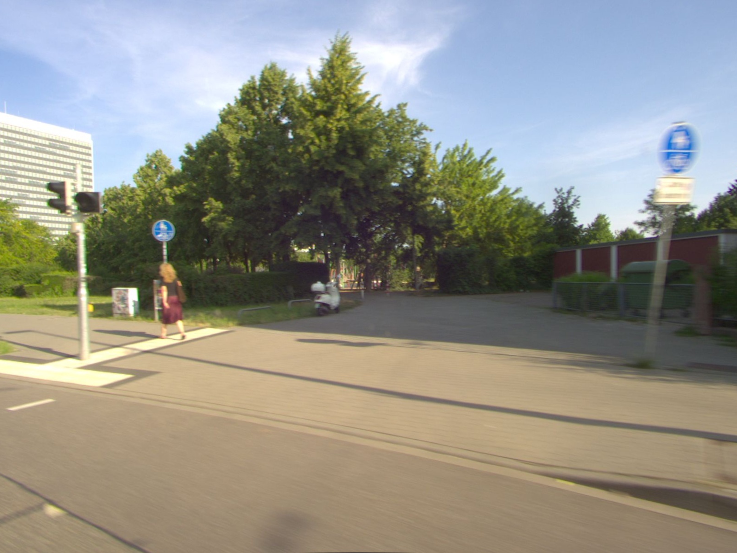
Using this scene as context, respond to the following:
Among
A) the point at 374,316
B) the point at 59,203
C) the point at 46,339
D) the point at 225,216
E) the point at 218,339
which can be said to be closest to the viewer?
the point at 59,203

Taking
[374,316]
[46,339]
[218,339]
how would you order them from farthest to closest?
[374,316] → [46,339] → [218,339]

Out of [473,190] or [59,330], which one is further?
[473,190]

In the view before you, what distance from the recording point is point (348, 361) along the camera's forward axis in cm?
717

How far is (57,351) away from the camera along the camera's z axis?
29.4ft

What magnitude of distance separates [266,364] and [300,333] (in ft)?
10.0

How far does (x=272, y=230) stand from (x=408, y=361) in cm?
1846

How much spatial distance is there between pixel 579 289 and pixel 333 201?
34.5 ft

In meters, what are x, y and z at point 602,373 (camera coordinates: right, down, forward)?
(3.04, 1.22, 5.94)

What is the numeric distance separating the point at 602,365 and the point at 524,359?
3.35 ft

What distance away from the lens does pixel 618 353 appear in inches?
292

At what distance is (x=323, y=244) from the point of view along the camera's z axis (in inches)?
816

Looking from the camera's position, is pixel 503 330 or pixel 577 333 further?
pixel 503 330

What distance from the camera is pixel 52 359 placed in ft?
27.2

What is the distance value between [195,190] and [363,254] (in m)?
14.2

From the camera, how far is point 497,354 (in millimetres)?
7292

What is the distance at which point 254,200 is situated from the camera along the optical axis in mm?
25638

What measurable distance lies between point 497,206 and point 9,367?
3139 centimetres

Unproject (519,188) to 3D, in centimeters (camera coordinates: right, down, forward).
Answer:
(1114, -626, 3388)

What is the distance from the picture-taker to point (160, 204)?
45.0m

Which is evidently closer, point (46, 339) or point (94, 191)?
point (94, 191)

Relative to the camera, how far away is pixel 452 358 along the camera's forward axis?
7.13 m

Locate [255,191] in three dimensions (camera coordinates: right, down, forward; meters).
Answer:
(-7.18, -5.21, 28.62)
